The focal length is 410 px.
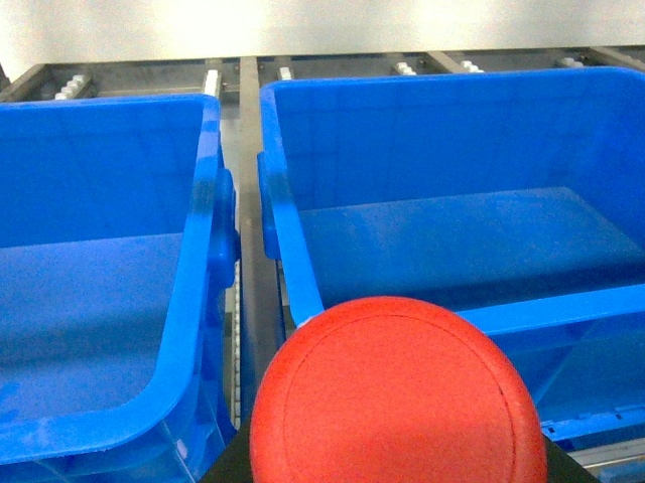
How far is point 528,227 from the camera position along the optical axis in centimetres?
49.0

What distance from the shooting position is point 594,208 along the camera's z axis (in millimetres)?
520

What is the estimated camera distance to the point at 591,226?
19.52 inches

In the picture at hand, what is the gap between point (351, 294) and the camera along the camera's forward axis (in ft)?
1.346

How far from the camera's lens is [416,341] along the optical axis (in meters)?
0.070

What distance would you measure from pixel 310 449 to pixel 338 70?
1.054 meters

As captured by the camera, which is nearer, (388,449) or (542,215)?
(388,449)

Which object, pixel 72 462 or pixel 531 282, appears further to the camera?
pixel 531 282

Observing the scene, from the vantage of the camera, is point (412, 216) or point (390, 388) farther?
point (412, 216)

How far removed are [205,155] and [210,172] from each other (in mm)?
27

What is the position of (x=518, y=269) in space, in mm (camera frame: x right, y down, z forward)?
(207, 21, 443)

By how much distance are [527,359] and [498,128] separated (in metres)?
0.334

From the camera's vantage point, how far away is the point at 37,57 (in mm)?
889

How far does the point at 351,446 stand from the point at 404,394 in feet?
0.039

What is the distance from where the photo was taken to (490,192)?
1.745 feet

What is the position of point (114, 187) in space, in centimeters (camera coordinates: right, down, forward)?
(-21.9, -6.4, 41.1)

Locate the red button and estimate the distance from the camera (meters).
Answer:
(398,397), 0.067 meters

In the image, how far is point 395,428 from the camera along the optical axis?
0.065m
